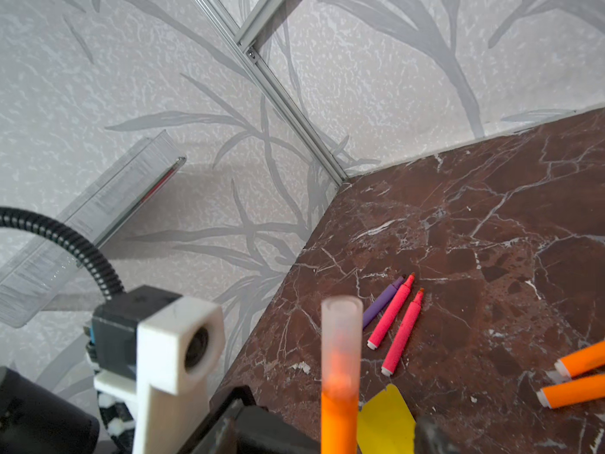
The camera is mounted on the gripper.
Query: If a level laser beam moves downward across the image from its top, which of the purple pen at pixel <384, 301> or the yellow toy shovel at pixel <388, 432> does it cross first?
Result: the purple pen
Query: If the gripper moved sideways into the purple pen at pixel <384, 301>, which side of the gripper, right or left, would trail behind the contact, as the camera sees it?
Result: left
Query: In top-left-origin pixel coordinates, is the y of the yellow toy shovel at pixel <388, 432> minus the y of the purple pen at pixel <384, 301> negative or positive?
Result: positive
